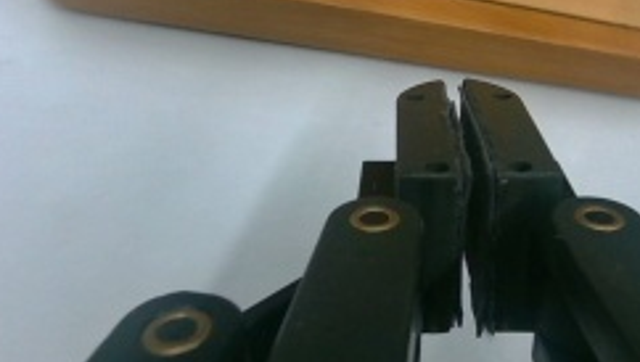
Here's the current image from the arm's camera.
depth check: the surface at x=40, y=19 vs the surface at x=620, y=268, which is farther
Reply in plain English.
Looks like the surface at x=40, y=19.
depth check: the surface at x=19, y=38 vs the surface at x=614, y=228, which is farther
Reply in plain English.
Looks like the surface at x=19, y=38.
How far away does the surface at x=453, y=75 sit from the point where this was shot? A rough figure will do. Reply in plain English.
Estimated at 15 cm.
